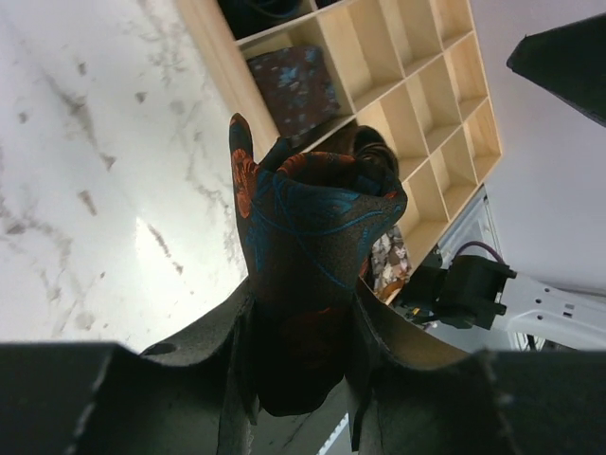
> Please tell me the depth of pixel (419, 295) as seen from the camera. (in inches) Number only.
19.8
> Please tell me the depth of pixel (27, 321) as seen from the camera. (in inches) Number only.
10.5
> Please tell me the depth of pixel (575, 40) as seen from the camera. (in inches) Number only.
6.2
